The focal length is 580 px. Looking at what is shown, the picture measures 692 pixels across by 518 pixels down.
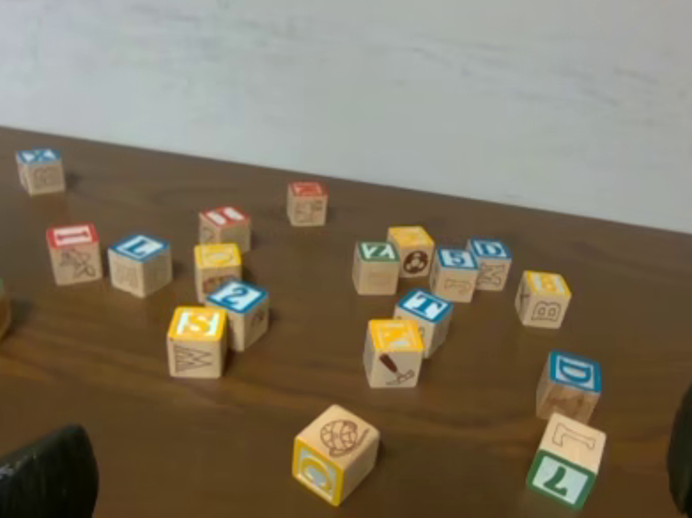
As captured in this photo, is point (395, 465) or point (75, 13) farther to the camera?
point (75, 13)

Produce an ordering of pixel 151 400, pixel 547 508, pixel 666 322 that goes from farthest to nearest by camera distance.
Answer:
1. pixel 666 322
2. pixel 151 400
3. pixel 547 508

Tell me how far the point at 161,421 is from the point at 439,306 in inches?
7.13

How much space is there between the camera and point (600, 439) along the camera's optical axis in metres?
0.281

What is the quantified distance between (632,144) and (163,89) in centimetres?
48.3

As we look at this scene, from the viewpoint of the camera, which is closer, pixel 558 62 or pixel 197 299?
pixel 197 299

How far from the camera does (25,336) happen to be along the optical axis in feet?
1.182

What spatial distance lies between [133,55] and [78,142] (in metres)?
0.115

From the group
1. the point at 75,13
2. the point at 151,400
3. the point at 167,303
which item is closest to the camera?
the point at 151,400

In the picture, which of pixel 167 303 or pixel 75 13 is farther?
pixel 75 13

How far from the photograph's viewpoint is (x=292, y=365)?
14.18 inches

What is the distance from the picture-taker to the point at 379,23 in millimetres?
546

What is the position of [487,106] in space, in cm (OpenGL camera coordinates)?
(14.2, 15.2, -56.9)

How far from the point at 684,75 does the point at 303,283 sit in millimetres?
414

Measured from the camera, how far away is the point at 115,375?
13.32 inches

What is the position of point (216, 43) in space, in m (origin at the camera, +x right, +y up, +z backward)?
(-0.126, 0.212, -0.575)

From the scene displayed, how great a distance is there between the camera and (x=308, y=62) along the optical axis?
0.572 meters

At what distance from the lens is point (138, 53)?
59.0 centimetres

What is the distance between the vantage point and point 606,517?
0.922ft

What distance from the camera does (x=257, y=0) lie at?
551 millimetres

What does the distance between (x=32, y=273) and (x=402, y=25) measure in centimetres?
38.1

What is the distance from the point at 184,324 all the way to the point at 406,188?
1.132 feet

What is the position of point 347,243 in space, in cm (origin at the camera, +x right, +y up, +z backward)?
(0.2, 1.4, -50.2)
